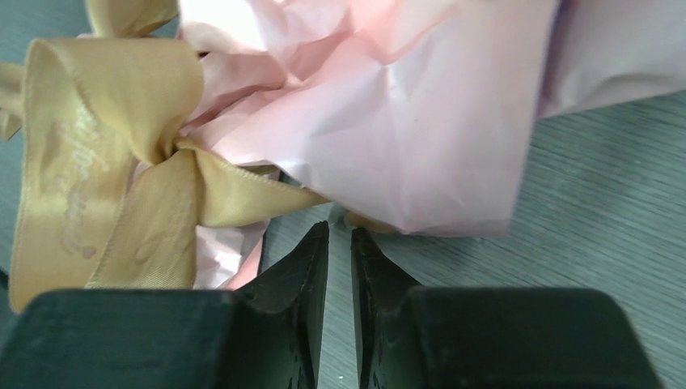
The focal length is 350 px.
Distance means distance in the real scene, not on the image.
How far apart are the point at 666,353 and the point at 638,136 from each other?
74 mm

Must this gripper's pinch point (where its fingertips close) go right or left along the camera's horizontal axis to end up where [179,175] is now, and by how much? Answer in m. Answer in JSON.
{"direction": "left", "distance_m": 0.040}

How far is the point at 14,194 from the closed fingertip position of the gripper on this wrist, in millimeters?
266

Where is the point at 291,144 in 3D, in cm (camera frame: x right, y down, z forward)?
(-1.2, -1.1, 7.7)

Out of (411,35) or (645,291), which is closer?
(411,35)

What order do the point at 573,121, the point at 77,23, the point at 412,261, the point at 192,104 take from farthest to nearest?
1. the point at 77,23
2. the point at 412,261
3. the point at 573,121
4. the point at 192,104

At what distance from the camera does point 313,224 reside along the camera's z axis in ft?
0.53

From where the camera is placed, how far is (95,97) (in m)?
0.07

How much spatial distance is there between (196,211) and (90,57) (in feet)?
0.14

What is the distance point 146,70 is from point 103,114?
0.01 meters

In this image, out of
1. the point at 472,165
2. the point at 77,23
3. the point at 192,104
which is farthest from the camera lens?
the point at 77,23

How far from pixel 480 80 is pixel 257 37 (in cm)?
5.6

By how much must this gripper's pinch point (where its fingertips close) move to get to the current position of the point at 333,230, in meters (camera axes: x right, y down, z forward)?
(-0.002, -0.001, 0.009)

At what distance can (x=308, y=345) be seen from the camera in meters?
0.08

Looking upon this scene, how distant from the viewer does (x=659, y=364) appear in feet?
0.39

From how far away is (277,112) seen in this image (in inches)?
3.22

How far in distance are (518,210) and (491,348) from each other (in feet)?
0.35

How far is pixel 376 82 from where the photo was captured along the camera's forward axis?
75 millimetres

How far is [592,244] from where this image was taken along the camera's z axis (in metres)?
0.12

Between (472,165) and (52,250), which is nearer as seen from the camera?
(472,165)

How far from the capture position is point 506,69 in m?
0.06

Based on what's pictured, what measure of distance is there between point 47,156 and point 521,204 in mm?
151

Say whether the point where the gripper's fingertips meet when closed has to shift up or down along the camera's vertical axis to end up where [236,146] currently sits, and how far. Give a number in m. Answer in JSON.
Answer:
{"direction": "up", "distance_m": 0.029}

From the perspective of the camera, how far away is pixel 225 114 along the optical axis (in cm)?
9.6

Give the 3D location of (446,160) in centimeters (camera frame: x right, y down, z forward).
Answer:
(2.0, -0.7, 6.8)

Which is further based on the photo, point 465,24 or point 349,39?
point 349,39

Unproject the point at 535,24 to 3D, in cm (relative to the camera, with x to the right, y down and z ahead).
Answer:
(3.1, -2.8, 5.6)
